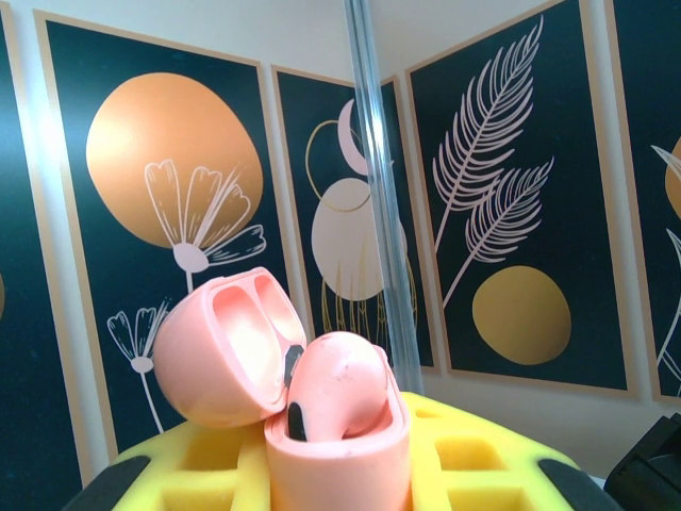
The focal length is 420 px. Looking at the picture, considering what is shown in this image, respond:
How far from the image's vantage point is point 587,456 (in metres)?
0.693

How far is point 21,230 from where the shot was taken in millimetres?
479

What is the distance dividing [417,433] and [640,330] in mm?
715

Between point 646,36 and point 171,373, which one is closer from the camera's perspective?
point 171,373

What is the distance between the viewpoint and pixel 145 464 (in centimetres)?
6.1

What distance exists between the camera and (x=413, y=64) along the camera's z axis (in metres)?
0.834

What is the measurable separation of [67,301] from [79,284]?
24 millimetres

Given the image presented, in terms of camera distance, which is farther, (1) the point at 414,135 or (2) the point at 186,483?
(1) the point at 414,135

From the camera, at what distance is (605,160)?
627 millimetres

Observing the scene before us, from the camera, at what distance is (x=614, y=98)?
0.606m

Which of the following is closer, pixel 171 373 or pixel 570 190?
pixel 171 373

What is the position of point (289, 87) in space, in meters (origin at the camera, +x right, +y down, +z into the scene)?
(-0.090, -0.315, 0.777)

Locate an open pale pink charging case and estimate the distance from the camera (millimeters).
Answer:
[338, 451], 53 millimeters

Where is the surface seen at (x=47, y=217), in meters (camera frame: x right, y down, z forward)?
(-0.347, -0.048, 0.497)

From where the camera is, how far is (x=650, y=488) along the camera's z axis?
0.641 ft

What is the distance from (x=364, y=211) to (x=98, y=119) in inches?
20.30

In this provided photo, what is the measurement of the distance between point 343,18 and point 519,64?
1.316ft

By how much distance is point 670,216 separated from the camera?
58.1 cm
